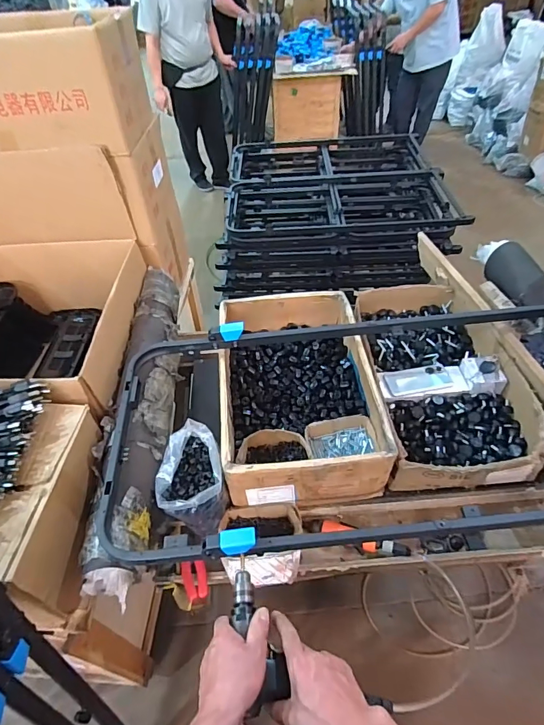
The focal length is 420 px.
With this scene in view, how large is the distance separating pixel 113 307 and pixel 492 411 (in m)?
0.952

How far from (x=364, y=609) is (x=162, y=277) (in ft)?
4.169

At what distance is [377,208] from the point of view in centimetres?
247.9

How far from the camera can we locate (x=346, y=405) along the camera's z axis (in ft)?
3.398

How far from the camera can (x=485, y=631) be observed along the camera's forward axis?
1.334 metres

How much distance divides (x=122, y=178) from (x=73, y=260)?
1.155 feet

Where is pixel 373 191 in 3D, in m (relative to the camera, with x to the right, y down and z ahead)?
(0.593, -0.997, 2.455)

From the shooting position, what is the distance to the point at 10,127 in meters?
1.011

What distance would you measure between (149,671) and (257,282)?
1573 millimetres

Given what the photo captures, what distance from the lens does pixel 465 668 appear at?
130.2 cm

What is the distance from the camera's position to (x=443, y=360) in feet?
3.803

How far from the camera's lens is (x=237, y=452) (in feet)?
3.145

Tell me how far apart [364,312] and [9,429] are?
3.039 ft

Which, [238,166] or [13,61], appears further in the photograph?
[238,166]

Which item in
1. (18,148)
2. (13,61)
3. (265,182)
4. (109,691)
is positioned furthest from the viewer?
(265,182)

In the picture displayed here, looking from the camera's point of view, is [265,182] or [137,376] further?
[265,182]

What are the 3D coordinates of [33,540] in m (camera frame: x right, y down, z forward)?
(-0.393, 0.293, 0.694)

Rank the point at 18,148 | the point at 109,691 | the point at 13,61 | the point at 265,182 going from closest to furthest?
the point at 13,61 < the point at 18,148 < the point at 109,691 < the point at 265,182

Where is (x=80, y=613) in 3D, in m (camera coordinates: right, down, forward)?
(-0.372, 0.489, 0.819)

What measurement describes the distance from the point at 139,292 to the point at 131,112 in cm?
45.4

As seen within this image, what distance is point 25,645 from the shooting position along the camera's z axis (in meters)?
0.658

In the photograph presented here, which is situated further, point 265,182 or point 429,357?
point 265,182

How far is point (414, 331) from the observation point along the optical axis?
47.23 inches
